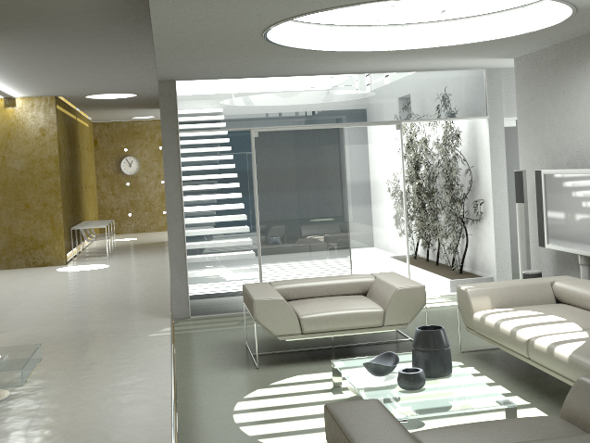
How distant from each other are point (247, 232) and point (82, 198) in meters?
11.5

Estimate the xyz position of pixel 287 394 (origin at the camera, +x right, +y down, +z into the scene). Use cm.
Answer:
(-5, 124, 599)

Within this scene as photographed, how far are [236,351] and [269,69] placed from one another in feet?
10.2

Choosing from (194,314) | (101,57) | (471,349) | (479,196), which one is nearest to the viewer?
(471,349)

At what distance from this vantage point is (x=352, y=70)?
9.34m

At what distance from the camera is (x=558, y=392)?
18.4ft

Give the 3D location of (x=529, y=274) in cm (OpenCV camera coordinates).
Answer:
(232, 53, 812)

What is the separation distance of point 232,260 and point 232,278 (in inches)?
8.0

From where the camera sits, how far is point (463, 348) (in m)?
7.04

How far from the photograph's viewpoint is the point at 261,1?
5.20 m

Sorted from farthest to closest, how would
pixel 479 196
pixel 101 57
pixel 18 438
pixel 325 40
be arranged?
pixel 101 57 > pixel 479 196 > pixel 325 40 > pixel 18 438

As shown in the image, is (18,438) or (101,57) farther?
(101,57)

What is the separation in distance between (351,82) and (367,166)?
101 centimetres

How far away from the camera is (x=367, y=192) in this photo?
31.6 ft

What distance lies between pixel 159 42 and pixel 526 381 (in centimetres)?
384

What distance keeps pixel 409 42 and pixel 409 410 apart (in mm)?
4080

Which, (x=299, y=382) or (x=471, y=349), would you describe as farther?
(x=471, y=349)

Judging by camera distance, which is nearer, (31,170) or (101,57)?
(101,57)

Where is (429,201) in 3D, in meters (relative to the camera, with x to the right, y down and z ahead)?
(1.89, -0.28, 11.48)

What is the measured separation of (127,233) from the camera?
24.1m

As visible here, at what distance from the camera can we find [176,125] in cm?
930

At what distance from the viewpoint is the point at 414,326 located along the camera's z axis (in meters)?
8.12

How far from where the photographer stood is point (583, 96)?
24.8 feet
